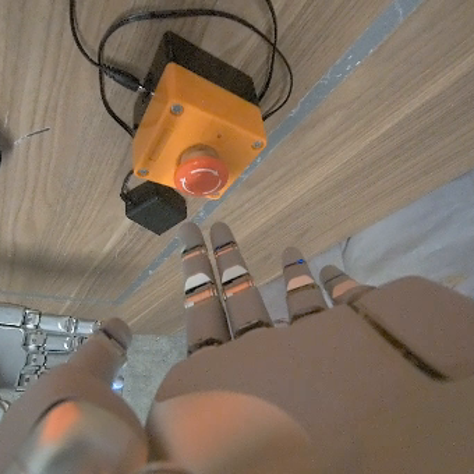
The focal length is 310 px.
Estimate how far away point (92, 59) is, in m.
0.223
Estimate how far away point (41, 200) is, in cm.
34.7
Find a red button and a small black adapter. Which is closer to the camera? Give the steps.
Red button: at (201, 173), depth ≈ 22.4 cm
Small black adapter: at (155, 202), depth ≈ 33.0 cm
Compare the depths: 22.4 < 33.0
Closer: red button
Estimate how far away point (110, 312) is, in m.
0.707
